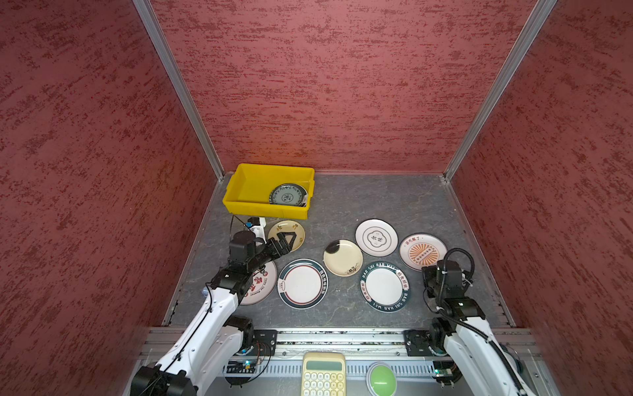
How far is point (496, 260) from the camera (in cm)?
93.9
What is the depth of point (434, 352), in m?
0.728
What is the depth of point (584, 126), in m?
0.628
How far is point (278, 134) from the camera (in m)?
1.100
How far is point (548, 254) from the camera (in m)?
0.720
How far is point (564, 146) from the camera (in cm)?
68.1
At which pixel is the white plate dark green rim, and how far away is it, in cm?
(304, 202), 110.5 cm
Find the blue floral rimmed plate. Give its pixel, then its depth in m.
(283, 194), 1.138 m
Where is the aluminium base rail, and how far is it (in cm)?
(358, 349), 74.3 cm
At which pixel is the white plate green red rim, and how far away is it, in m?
(303, 284), 0.869 m
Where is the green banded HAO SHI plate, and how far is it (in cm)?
(385, 286), 87.7 cm
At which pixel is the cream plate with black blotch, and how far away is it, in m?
(342, 258), 0.938 m
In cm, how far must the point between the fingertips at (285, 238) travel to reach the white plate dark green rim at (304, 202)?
31.0
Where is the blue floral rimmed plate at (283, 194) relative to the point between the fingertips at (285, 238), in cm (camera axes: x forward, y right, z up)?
31.8, -6.4, 15.3
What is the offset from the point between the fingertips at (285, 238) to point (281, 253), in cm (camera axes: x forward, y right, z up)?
-10.3, 0.3, -2.8
